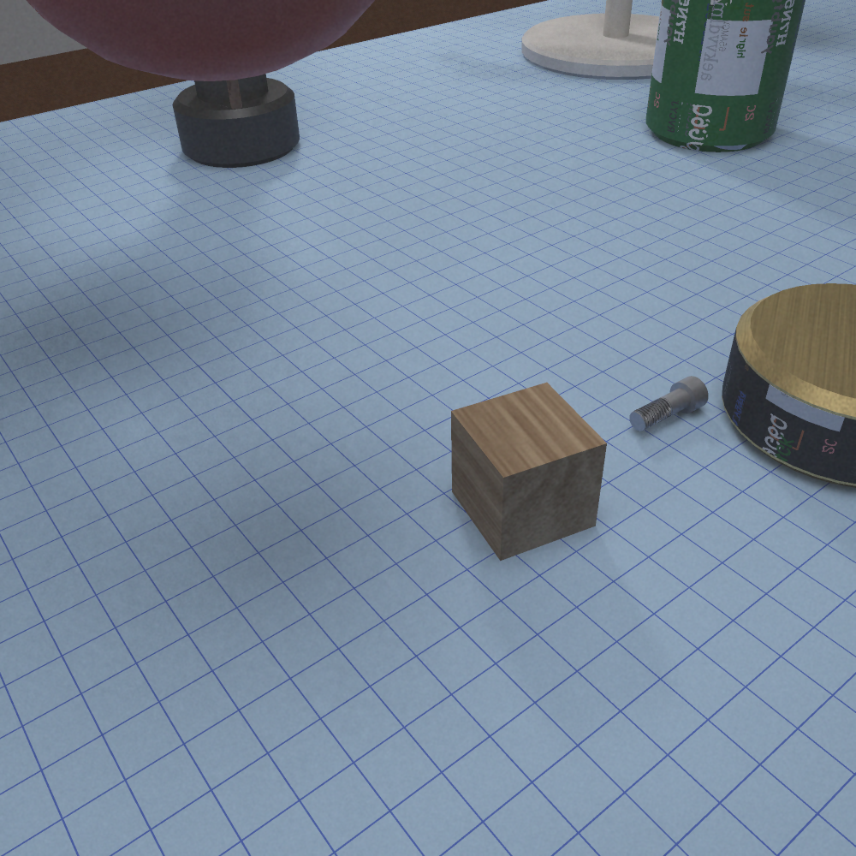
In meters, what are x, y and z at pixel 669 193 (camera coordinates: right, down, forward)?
(0.136, -0.131, 0.471)

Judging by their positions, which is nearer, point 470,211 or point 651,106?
point 470,211

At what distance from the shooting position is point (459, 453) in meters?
0.267

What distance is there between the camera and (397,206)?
468 mm

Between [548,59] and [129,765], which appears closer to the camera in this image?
[129,765]

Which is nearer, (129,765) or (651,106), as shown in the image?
(129,765)

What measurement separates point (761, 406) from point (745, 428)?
0.044 ft

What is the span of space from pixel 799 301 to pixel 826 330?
2.0 centimetres

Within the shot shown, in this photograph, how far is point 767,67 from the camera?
1.586 ft

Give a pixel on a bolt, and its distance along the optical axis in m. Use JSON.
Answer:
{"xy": [672, 403], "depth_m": 0.305}

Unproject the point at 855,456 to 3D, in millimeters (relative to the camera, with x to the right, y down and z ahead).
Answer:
(137, 9, 269)

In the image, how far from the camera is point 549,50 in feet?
2.148

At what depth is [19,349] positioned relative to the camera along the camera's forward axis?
0.363 meters

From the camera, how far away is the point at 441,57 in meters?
0.696

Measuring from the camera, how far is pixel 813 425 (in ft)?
0.889

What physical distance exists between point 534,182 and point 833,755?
0.361 metres

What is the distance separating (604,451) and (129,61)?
0.534 ft

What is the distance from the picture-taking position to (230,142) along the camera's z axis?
0.506 meters
